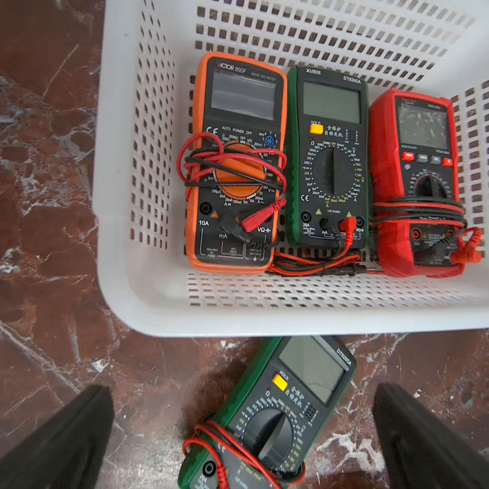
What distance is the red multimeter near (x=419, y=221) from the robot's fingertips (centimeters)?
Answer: 22.7 cm
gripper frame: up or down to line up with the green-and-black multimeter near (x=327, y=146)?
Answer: Up
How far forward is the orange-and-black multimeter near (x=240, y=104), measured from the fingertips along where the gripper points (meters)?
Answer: 0.196 m
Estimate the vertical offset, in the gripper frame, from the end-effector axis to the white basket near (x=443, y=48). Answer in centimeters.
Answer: Up by 12.7 cm
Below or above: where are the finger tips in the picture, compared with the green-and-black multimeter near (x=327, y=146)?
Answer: Below
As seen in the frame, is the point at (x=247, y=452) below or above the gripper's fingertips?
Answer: Below
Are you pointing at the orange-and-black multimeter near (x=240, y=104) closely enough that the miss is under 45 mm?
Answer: No
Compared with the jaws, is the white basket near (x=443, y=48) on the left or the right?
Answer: Right
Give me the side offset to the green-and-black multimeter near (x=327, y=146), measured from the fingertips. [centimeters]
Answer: Right by 8.2 cm
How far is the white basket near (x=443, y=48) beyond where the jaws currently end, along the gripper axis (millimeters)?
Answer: 261 mm
